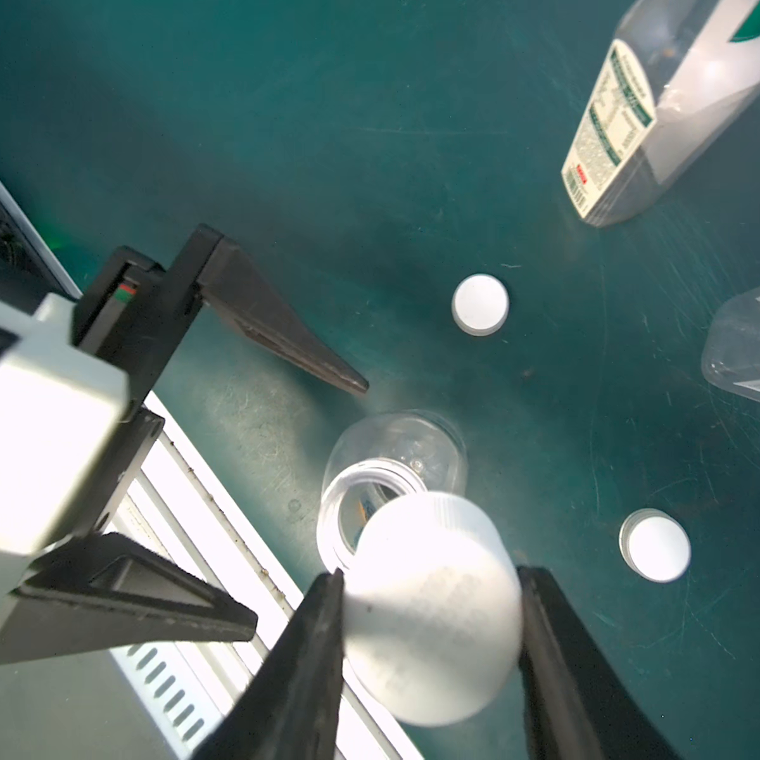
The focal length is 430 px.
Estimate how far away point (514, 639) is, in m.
0.08
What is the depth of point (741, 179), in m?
0.31
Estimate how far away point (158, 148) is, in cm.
34.8
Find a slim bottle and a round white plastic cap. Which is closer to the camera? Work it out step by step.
Slim bottle: pixel (692, 59), depth ≈ 18.6 cm
Round white plastic cap: pixel (430, 579), depth ≈ 8.2 cm
Comparison: 8.2 < 18.6
Closer: round white plastic cap
